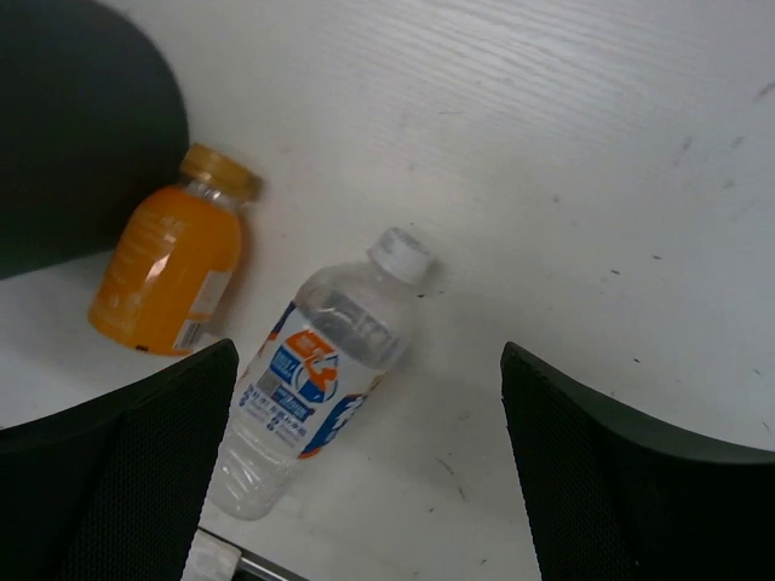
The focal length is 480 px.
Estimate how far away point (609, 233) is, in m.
0.257
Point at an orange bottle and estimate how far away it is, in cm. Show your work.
Pixel: (171, 272)
Endpoints: (130, 348), (226, 156)
Apparent span = sqrt((226 - 130)**2 + (348 - 156)**2) = 215 px
Physical span ~ 11.7 cm
Distance = focal length * physical span / apparent span = 480 * 11.7 / 215 = 26.1 cm
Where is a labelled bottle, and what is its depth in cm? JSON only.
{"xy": [308, 387], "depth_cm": 24.8}
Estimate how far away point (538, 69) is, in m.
0.245
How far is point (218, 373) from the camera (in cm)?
13.2
